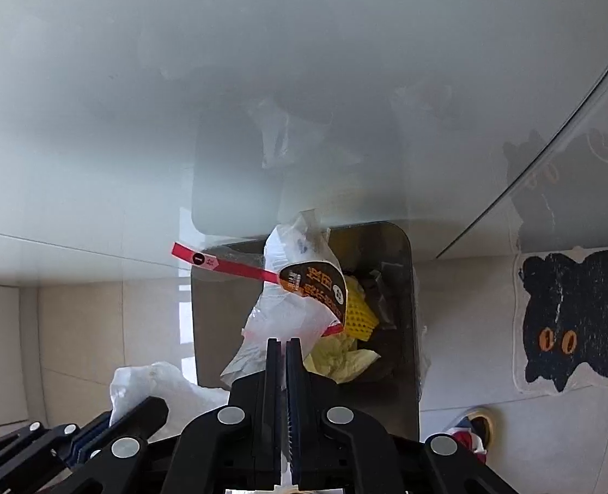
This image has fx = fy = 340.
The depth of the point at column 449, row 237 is 0.349m.
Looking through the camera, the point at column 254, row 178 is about 0.163m away.
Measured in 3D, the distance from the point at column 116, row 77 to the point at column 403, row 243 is 0.235m.
